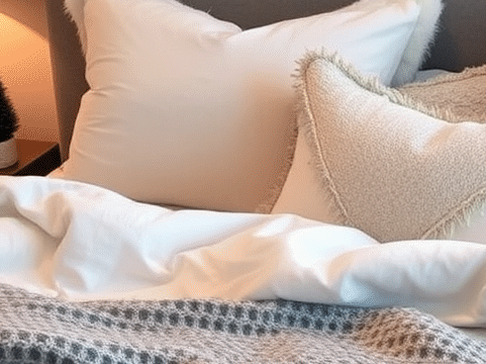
Estimate depth: the beige textured pillow located at <444, 168>. Use feet. No need to be exact.

8 ft

I want to know how far the white pillow located at <210, 86> is from the camera. Use feet. No need to be exact.

9 ft

